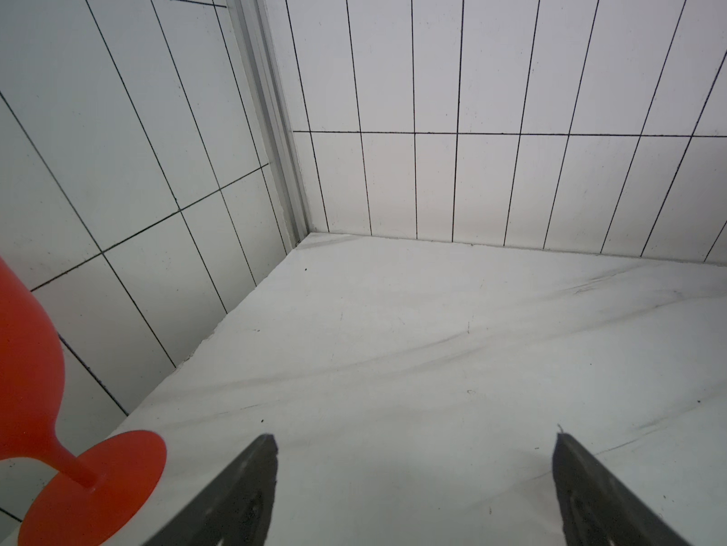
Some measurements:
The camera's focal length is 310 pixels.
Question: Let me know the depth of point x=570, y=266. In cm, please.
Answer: 33.0

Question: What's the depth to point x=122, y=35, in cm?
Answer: 28.0

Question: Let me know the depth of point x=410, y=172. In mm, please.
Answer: 423

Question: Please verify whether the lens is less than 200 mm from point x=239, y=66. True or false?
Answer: false

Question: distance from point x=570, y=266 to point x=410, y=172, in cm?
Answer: 23.3

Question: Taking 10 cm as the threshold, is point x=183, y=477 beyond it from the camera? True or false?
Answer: true

